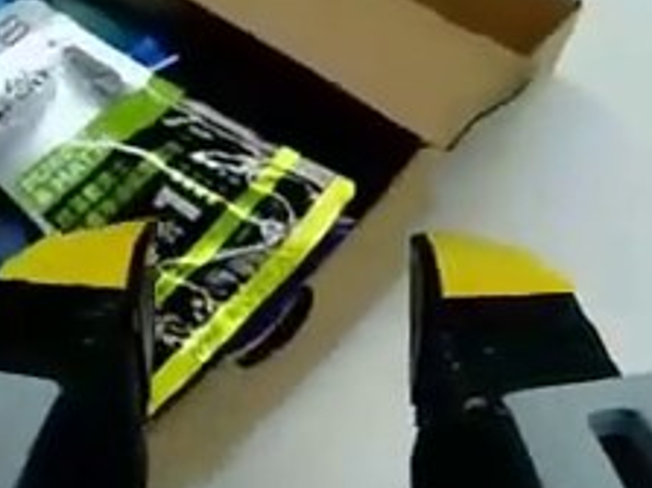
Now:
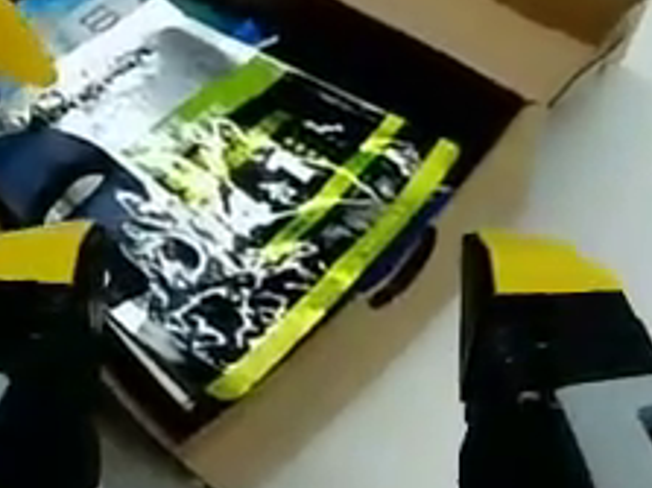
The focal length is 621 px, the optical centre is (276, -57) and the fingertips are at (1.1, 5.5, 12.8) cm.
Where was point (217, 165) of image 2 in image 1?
[105, 201]
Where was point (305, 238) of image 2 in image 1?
[191, 280]
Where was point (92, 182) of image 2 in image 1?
out of view
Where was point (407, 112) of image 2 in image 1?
[301, 147]
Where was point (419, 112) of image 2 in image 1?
[313, 148]
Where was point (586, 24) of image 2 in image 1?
[514, 33]
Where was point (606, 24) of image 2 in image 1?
[535, 37]
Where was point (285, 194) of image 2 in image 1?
[172, 233]
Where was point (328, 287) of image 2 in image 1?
[212, 334]
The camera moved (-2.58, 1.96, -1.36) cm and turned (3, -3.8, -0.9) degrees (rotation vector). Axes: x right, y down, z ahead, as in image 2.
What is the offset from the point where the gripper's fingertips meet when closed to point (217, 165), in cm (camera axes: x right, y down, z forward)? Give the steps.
Same point in image 1: (105, 201)
Lens distortion: too large to triangulate
Estimated depth ≈ 20.0 cm
Right of the camera ≈ -2.0 cm
Down from the camera ≈ 7.5 cm
Offset = (right, down, depth) - fingertips = (-2.0, 7.5, 20.0) - (1.1, 5.5, 12.8) = (-3.1, 2.0, 7.2) cm
If I closed now, would that point be between the fingertips? no
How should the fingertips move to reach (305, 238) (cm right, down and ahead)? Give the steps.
Same point in image 1: (191, 280)
Lens distortion: too large to triangulate
Estimated depth ≈ 17.4 cm
Right of the camera ≈ 0.9 cm
Down from the camera ≈ 9.0 cm
Offset = (right, down, depth) - fingertips = (0.9, 9.0, 17.4) - (1.1, 5.5, 12.8) = (-0.2, 3.5, 4.6) cm
If I closed now, would that point be between the fingertips? no
